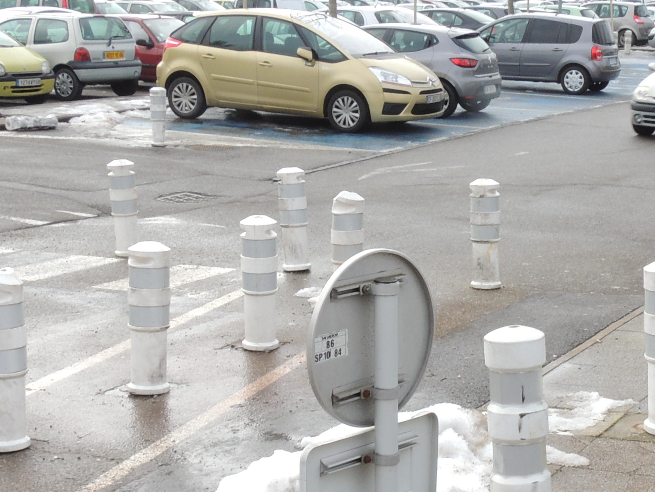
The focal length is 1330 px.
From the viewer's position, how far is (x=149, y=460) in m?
6.75

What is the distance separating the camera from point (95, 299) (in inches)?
411

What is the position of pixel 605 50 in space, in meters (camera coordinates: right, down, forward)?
(6.28, -4.44, 29.78)

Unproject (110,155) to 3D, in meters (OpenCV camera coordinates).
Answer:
(-3.03, -1.26, 19.38)

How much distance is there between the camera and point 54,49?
26055mm

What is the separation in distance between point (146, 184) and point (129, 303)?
30.1ft

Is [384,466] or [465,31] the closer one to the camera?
[384,466]

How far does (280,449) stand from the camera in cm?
686

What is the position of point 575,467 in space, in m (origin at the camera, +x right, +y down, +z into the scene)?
(1.18, 1.05, 6.22)

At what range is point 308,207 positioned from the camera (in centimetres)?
1530

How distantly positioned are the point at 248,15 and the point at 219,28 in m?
0.64

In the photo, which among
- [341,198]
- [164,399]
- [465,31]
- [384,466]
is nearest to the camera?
[384,466]

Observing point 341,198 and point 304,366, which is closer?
point 304,366

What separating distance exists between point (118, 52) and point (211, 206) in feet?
40.3

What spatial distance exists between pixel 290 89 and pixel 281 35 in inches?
36.1

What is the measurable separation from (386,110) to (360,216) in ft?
35.6

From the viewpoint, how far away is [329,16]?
26891 millimetres

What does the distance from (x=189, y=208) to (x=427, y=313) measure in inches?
438

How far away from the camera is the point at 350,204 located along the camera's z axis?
1062 centimetres

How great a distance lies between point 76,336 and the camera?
30.5 feet

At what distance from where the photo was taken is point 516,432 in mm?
4830

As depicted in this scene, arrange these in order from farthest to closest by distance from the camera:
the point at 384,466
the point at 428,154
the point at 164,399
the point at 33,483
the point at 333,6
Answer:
the point at 333,6 → the point at 428,154 → the point at 164,399 → the point at 33,483 → the point at 384,466

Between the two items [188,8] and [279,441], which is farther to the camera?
[188,8]
